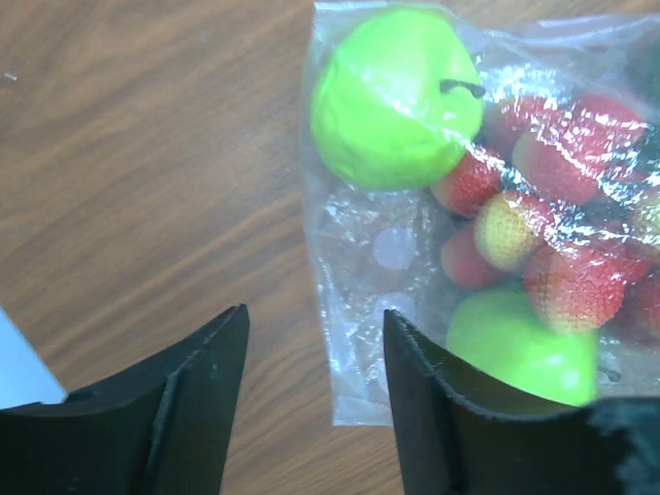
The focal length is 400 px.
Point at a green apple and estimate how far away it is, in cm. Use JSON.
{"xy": [397, 107], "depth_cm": 15.8}
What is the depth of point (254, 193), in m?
0.243
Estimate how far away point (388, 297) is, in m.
0.251
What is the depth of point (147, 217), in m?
0.248
